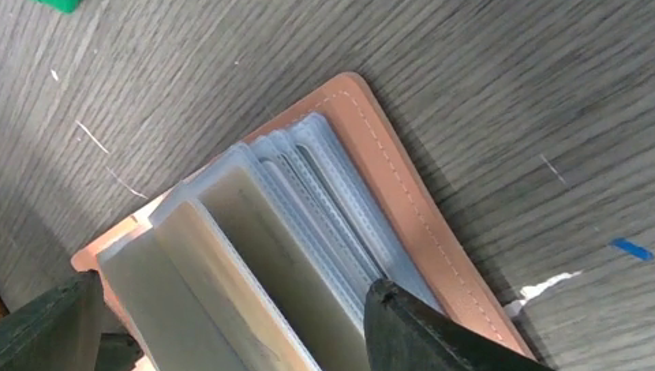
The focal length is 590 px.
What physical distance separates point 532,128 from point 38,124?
0.572 ft

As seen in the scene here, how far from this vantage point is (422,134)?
14.2 centimetres

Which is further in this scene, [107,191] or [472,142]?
[107,191]

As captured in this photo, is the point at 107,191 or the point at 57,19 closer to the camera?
the point at 57,19

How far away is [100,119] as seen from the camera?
196 mm

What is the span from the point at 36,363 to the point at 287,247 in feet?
0.23

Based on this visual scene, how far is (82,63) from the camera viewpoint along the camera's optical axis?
0.616 ft

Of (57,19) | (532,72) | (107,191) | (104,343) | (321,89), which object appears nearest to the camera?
(532,72)

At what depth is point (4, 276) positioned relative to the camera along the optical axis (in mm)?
290

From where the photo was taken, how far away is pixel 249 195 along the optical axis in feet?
0.48

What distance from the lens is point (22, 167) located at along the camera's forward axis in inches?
9.18

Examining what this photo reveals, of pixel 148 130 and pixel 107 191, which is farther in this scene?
pixel 107 191

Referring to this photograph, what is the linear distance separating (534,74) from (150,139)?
116mm

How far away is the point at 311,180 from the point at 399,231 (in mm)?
24

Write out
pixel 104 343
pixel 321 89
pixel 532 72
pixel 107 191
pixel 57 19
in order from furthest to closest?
pixel 104 343
pixel 107 191
pixel 57 19
pixel 321 89
pixel 532 72

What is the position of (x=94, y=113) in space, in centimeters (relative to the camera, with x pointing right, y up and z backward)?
(-8.0, 2.5, -19.6)

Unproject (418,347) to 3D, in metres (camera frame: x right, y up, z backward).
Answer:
(0.016, -0.029, -0.107)

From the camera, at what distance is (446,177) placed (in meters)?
0.14

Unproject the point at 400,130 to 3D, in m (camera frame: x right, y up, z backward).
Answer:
(0.017, 0.013, -0.145)

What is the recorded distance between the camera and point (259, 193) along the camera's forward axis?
146 mm

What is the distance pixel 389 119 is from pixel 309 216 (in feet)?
0.10

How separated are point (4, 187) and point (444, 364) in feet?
0.74

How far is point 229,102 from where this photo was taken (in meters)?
0.17
